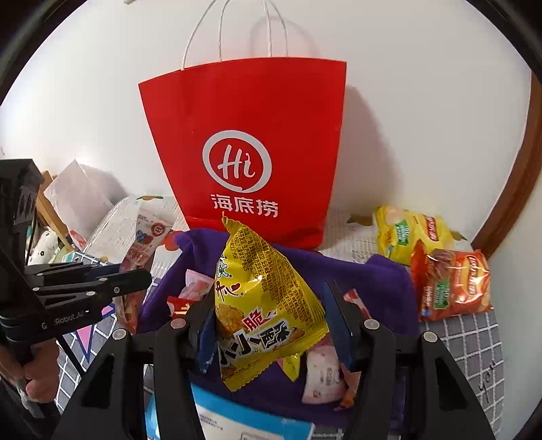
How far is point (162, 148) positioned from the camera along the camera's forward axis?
22.5cm

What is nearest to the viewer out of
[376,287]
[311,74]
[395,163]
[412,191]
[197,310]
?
[197,310]

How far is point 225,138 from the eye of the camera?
0.204 meters

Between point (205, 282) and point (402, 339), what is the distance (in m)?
0.247

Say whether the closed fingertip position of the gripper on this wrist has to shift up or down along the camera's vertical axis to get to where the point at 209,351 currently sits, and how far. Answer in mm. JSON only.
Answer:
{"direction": "down", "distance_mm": 17}

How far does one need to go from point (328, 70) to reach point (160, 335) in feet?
0.705

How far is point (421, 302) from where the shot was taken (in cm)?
22.0

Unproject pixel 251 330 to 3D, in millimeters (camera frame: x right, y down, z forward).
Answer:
(-11, 46, 88)

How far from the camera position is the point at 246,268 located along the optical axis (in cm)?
9.4

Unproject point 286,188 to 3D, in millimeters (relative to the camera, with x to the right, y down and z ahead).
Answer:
(13, -49, 240)

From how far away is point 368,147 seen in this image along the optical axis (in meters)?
0.304

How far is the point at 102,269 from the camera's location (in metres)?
0.138

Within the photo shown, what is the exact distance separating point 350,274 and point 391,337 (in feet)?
0.719

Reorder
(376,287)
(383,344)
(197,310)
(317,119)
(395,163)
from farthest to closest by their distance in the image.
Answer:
(395,163)
(376,287)
(317,119)
(197,310)
(383,344)

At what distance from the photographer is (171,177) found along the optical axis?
0.856ft

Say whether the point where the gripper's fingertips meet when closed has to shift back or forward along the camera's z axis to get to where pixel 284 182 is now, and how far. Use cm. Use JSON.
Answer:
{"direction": "forward", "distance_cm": 10.5}

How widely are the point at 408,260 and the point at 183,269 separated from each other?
348 millimetres

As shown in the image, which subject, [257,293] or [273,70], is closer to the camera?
[257,293]

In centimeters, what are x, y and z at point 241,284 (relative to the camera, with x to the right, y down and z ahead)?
(-1.5, 2.4, 9.1)

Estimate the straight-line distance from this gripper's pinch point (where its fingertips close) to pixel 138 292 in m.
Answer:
0.127

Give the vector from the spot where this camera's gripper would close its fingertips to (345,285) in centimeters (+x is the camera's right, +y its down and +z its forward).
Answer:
(9.7, 4.2, 14.6)

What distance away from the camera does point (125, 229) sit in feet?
1.214

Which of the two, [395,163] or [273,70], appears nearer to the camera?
[273,70]

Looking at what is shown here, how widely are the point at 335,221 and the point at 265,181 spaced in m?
0.198

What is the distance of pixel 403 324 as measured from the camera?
0.679 feet

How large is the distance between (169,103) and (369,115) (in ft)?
0.917

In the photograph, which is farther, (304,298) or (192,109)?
(192,109)
